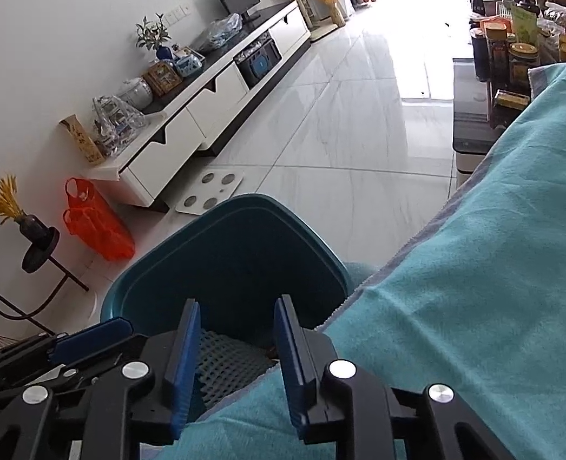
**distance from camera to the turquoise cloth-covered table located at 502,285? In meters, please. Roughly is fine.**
roughly 0.12 m

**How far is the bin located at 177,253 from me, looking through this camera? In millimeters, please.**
roughly 301 mm

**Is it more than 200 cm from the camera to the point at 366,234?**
no

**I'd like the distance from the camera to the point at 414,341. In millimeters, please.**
roughly 118 mm

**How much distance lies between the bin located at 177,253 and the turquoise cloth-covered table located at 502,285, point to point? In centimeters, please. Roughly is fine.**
roughly 27 cm

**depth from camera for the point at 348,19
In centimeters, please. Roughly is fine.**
roughly 261 cm

